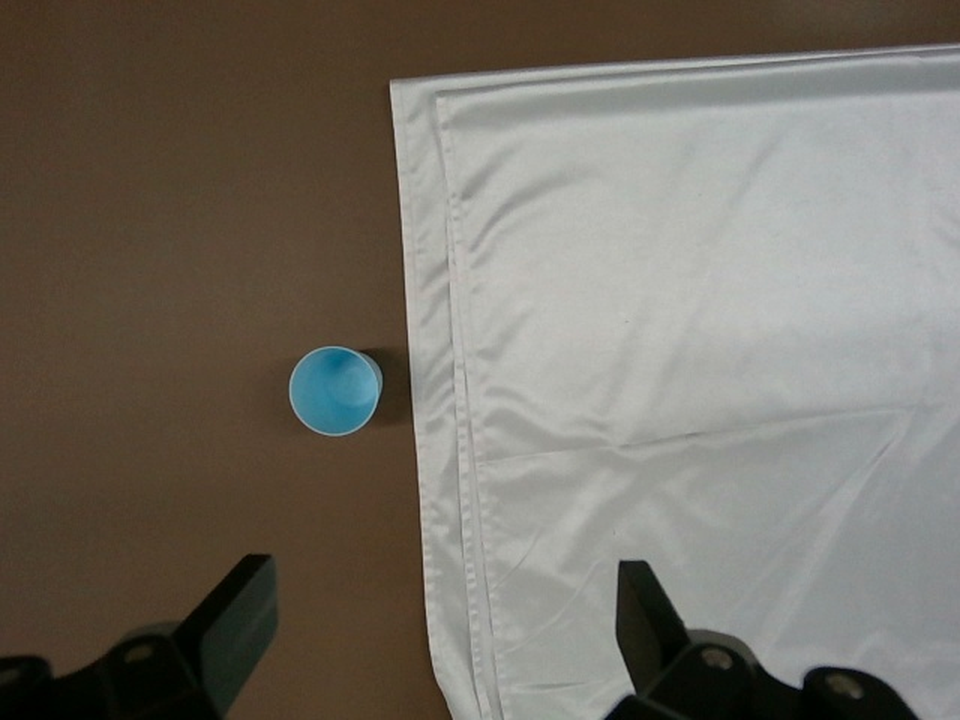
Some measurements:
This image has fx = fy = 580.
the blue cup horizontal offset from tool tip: Left: 13.8 centimetres.
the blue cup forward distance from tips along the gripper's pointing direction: 41.4 centimetres.
